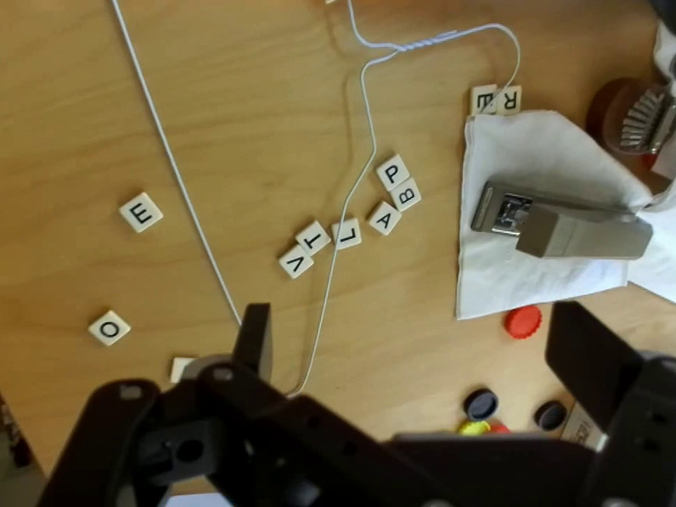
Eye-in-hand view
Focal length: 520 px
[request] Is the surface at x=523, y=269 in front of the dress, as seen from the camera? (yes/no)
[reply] This photo doesn't show any dress.
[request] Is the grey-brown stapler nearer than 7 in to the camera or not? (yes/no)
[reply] no
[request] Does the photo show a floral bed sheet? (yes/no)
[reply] no
